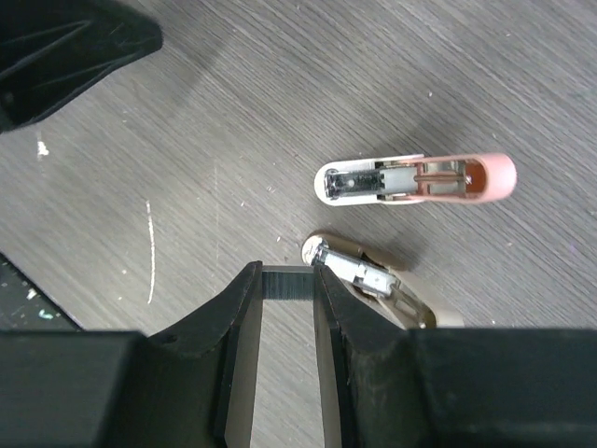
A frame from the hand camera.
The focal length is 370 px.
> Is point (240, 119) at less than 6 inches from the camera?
No
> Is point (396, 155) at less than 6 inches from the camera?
No
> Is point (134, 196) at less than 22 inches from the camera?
Yes
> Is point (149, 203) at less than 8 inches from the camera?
No
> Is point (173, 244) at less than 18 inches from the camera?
Yes
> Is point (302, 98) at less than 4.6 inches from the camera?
No
